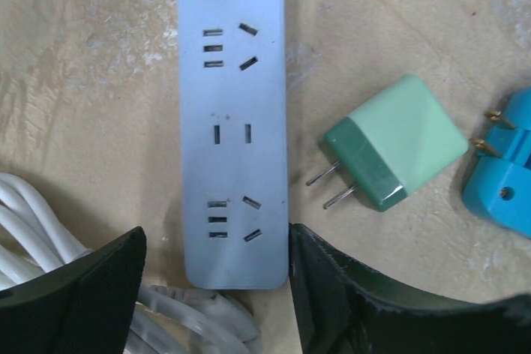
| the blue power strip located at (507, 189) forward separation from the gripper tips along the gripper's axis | 0.6 cm |
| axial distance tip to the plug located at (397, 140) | 1.4 cm |
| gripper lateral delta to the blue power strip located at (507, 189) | 12.4 cm to the right |
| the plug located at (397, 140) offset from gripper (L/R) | 7.1 cm to the right |
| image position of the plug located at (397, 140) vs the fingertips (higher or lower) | higher |
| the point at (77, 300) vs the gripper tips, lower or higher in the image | lower |
